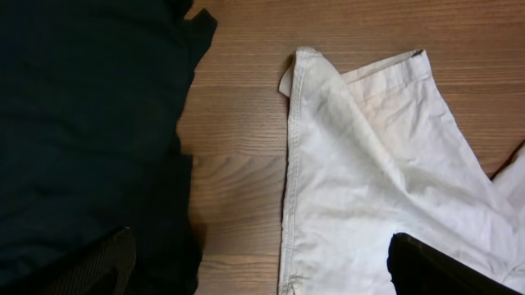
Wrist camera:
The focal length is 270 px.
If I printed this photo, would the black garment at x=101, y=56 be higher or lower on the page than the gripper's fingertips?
higher
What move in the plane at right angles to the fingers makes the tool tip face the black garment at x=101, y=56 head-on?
left: 18.9 centimeters, then up: 3.3 centimeters
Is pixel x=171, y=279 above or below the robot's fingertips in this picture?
below
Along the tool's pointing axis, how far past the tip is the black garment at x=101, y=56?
approx. 25.2 centimeters
